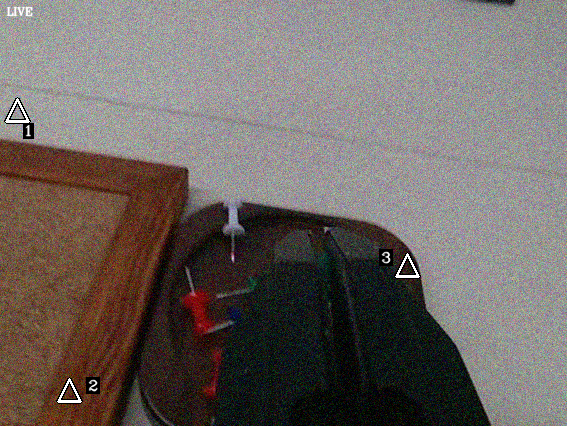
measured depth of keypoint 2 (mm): 129
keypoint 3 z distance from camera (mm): 184
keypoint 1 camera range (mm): 225
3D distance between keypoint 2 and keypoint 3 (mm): 123
